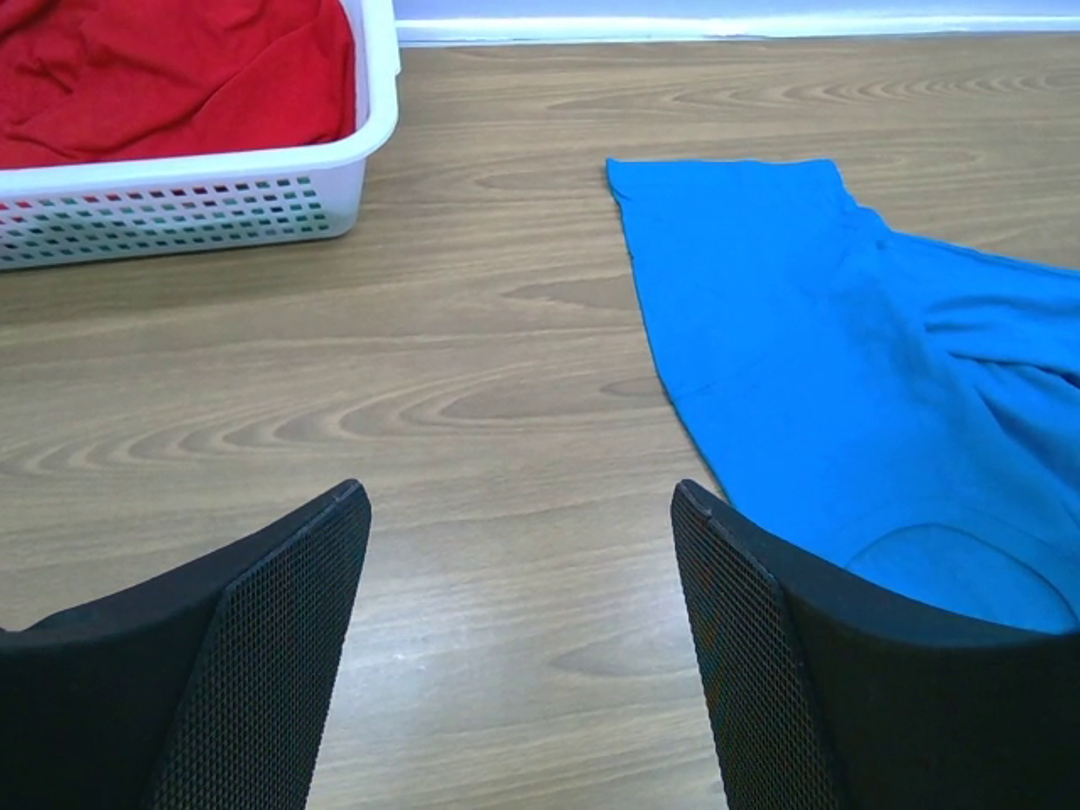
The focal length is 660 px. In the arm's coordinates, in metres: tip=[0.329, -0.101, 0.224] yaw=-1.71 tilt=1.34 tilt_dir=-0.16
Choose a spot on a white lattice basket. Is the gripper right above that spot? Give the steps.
White lattice basket: pixel (91, 211)
Spot straight below the gripper: (496, 634)
Error right in the picture ≈ -0.216 m
Error up in the picture ≈ 0.197 m
Picture right, in the arm's axes = (cos(yaw), sin(yaw)) = (cos(-1.71), sin(-1.71)) = (-0.139, -0.990)
Picture up, in the arm's axes = (-sin(yaw), cos(yaw)) = (0.990, -0.139)
Move = error right · picture right + error up · picture up = -0.216 · (-0.139, -0.990) + 0.197 · (0.990, -0.139) = (0.225, 0.186) m
Goal = tip + move = (0.329, -0.101) + (0.225, 0.186) = (0.554, 0.085) m
Length of the move = √(0.225² + 0.186²) = 0.292 m
Lined up (within 0.02 m)? 0.292 ≥ 0.02, so no
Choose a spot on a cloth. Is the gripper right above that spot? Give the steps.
Cloth: pixel (871, 380)
Spot straight below the gripper: (496, 634)
Error right in the picture ≈ 0.229 m
Error up in the picture ≈ 0.152 m
Picture right, in the arm's axes = (cos(yaw), sin(yaw)) = (cos(-1.71), sin(-1.71)) = (-0.139, -0.990)
Picture up, in the arm's axes = (-sin(yaw), cos(yaw)) = (0.990, -0.139)
Move = error right · picture right + error up · picture up = 0.229 · (-0.139, -0.990) + 0.152 · (0.990, -0.139) = (0.119, -0.248) m
Goal = tip + move = (0.329, -0.101) + (0.119, -0.248) = (0.448, -0.349) m
Length of the move = √(0.119² + (-0.248)²) = 0.275 m
Lined up (within 0.02 m)? 0.275 ≥ 0.02, so no
